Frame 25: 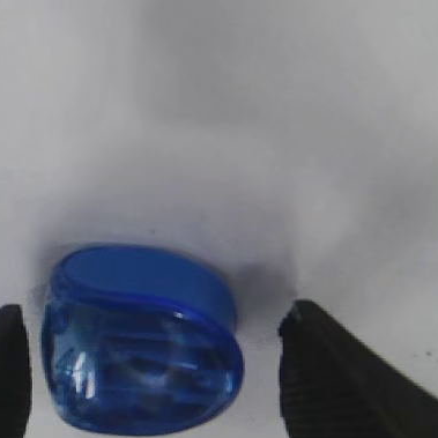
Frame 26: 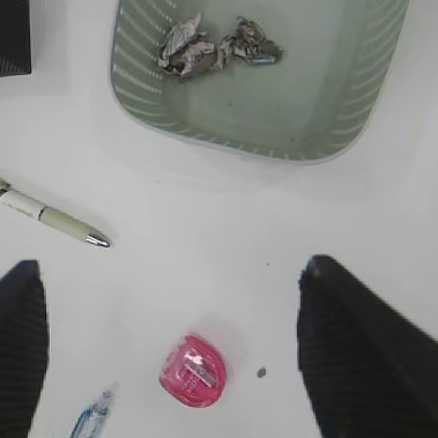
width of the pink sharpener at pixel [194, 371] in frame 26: 4 centimeters.
